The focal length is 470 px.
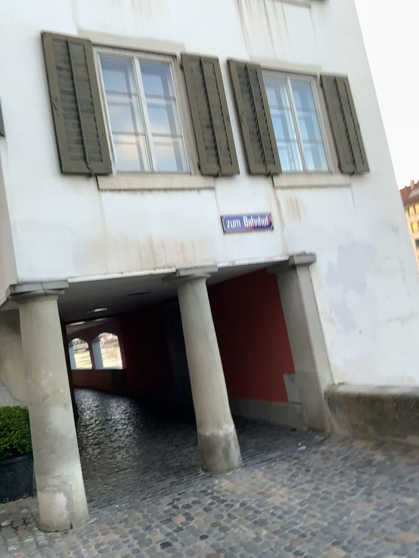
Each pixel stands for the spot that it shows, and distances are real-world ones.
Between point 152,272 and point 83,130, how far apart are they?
1.61 m

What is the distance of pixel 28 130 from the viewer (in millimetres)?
4531

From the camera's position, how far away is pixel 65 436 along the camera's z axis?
14.0ft

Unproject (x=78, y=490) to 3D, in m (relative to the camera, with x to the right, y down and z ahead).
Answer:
(-1.17, 1.96, 4.20)

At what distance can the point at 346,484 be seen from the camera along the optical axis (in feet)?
13.1

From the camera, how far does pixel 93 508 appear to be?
171 inches

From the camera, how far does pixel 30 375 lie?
4.28m

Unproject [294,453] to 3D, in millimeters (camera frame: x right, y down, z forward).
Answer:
(914, 1916, 4949)

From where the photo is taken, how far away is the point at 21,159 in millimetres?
4488

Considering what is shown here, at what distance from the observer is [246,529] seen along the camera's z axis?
350cm

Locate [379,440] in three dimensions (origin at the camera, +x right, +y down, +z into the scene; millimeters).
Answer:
(1824, 1785, 4969)

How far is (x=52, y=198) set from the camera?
460cm

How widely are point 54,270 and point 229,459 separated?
101 inches

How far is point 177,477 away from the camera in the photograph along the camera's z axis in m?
4.80

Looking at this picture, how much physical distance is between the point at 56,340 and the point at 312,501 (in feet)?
8.63
